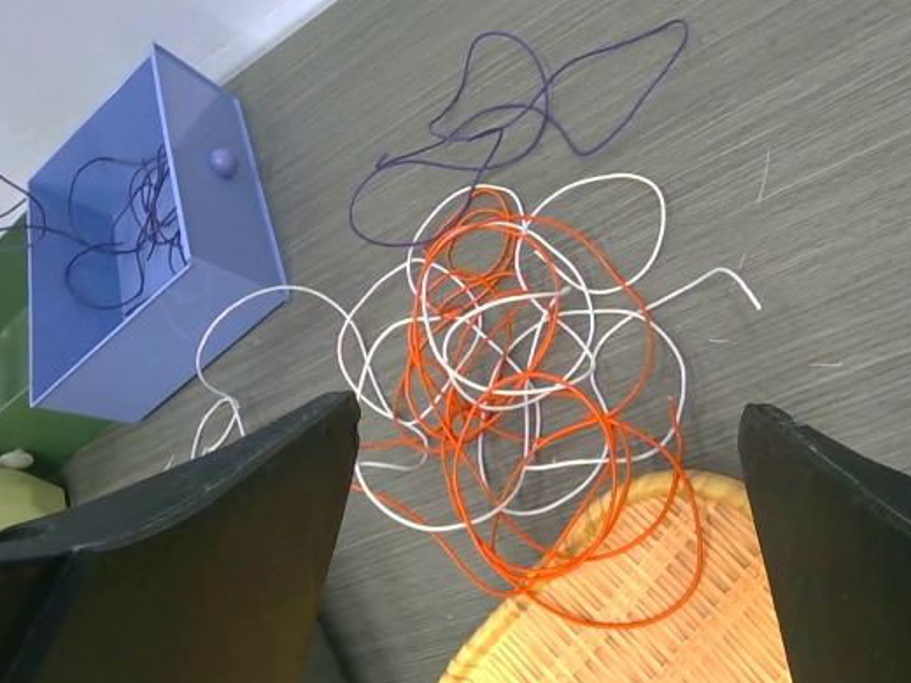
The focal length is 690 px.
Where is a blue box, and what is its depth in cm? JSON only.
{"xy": [109, 356], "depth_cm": 43.1}
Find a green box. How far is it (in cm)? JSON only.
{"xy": [51, 435], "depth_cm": 50.5}
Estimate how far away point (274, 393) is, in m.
0.439
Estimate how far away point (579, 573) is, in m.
0.285
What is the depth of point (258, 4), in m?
0.571
